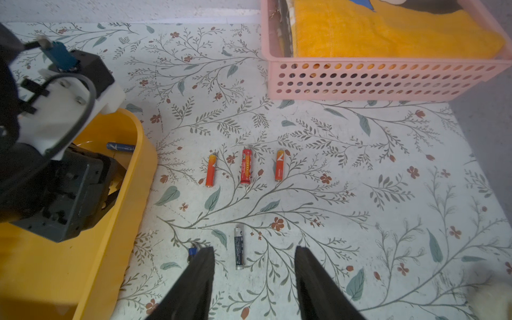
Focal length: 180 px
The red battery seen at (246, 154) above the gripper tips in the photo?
yes
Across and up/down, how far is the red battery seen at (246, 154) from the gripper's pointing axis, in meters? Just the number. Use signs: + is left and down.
0.013, 0.023
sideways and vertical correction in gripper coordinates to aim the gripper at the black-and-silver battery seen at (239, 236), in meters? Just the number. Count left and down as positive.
0.019, 0.090
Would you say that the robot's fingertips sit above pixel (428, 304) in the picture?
yes
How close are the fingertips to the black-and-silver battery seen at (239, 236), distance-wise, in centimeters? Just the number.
13.1
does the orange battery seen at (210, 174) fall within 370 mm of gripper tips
yes
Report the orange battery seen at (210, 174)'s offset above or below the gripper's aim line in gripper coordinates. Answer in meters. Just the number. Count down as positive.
0.043
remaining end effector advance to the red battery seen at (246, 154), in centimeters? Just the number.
16.8
